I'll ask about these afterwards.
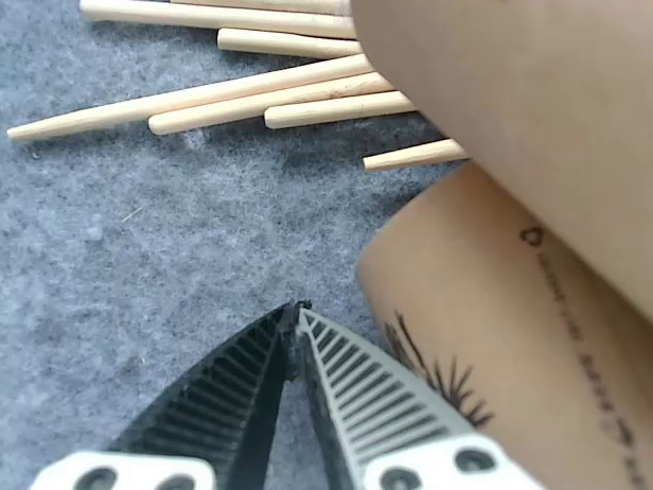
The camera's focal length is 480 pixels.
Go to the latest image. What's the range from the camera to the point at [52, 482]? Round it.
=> approx. 0.07 m
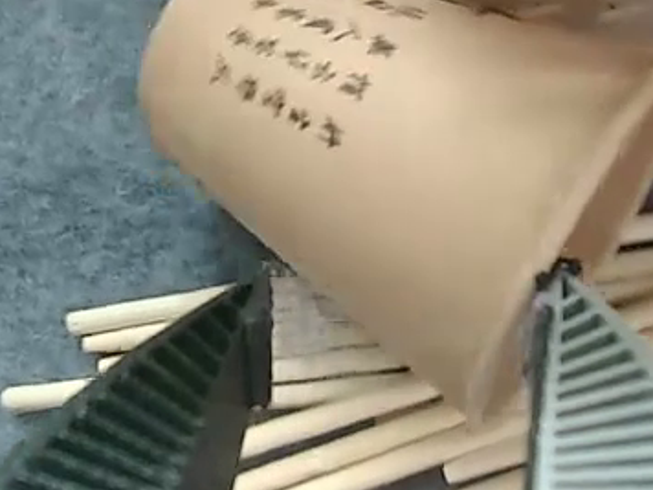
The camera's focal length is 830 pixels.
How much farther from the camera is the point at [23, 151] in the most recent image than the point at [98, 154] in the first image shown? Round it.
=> 0.07 m
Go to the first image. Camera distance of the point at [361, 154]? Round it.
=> approx. 0.13 m
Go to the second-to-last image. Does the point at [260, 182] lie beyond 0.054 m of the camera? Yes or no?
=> yes
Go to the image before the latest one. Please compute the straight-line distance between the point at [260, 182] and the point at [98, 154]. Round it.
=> approx. 0.05 m
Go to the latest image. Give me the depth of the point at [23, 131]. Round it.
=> approx. 0.21 m
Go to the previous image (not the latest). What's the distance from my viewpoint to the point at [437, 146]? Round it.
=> approx. 0.13 m
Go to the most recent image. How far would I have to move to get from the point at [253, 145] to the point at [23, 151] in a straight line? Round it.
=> approx. 0.09 m
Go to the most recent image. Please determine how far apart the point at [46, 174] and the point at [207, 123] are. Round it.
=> approx. 0.07 m
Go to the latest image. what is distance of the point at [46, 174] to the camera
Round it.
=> approx. 0.21 m
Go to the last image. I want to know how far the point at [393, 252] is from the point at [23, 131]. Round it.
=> approx. 0.12 m
